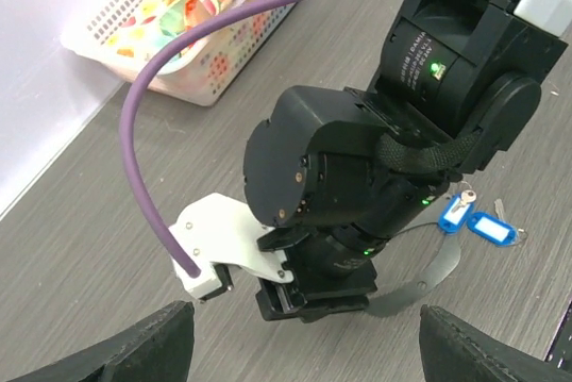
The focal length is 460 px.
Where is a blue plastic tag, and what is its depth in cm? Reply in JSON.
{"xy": [483, 223], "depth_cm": 44.6}
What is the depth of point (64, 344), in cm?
52.6
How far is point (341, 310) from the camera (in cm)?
37.2
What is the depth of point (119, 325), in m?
0.516
